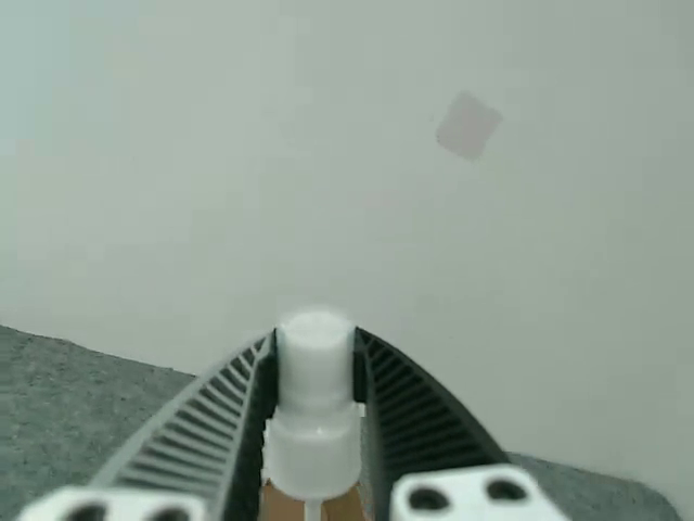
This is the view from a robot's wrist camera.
> Not the pixel distance, the real one: how far is the point at (688, 450) from the point at (627, 54)?
(1) 1.022 m
(2) 0.616 m
(3) 1.695 m
(4) 2.813 m
2
> Estimate the distance between the camera and the point at (311, 358).
(1) 0.545 m
(2) 0.120 m
(3) 0.256 m
2
> Find the distance between the point at (115, 338) and the point at (680, 383).
(1) 0.784 m
(2) 0.558 m
1
